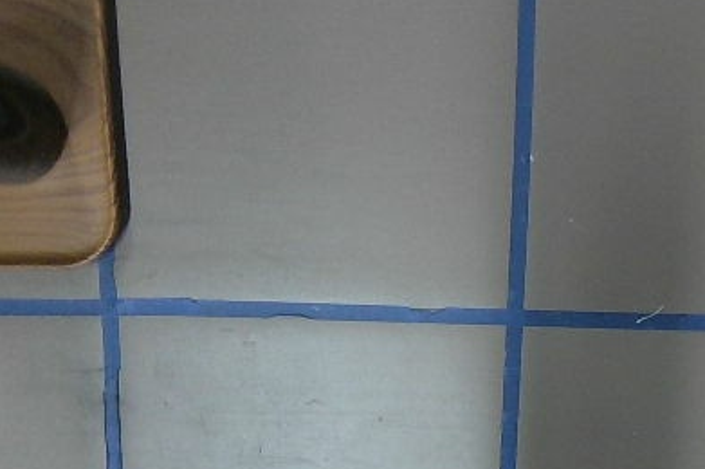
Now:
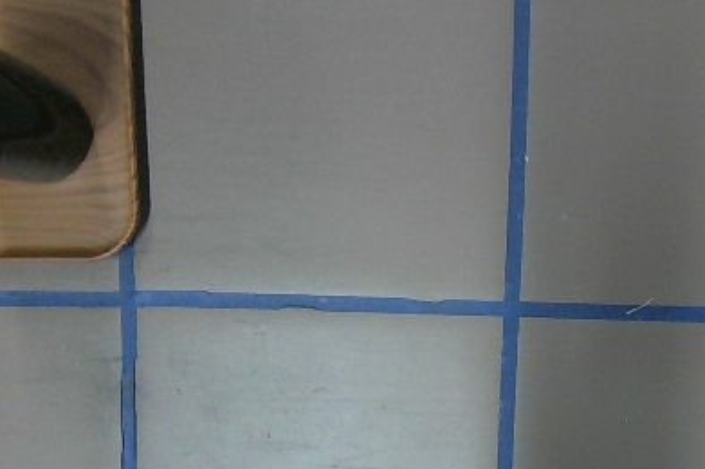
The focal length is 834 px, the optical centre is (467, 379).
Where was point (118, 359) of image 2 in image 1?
[100, 371]
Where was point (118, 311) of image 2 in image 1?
[99, 320]
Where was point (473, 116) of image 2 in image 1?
[474, 112]
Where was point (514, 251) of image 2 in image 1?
[518, 257]
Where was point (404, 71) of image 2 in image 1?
[400, 63]
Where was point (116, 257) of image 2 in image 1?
[95, 263]
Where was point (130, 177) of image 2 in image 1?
[108, 179]
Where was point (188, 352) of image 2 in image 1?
[174, 363]
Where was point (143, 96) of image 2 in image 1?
[120, 90]
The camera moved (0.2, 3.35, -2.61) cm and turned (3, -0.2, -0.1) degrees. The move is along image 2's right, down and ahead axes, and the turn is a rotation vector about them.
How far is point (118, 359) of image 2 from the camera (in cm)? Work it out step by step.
Match in image 1: (100, 371)
Lens distortion: small
Without the rotation = (100, 371) rotated by (-3, 0.2, 0.1) degrees = (103, 414)
Shift in y = 414 − 359 = 55 px
Pixels from centre = 414 − 379 = 35 px
Depth = (focal length × move down − pixels from centre × move ahead) ÷ shift = (834 × 3.35 − 35 × (-2.61)) ÷ 55 = (2793.9 − (-91.35)) ÷ 55 = 2885.25 ÷ 55 = 52.5 cm
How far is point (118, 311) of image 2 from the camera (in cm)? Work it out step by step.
Match in image 1: (99, 320)
Lens distortion: small
Without the rotation = (99, 320) rotated by (-3, 0.2, 0.1) degrees = (103, 363)
Shift in y = 363 − 311 = 52 px
Pixels from centre = 363 − 379 = -16 px
Depth = (focal length × move down − pixels from centre × move ahead) ÷ shift = (834 × 3.35 − (-16) × (-2.61)) ÷ 52 = (2793.9 − 41.76) ÷ 52 = 2752.14 ÷ 52 = 52.9 cm
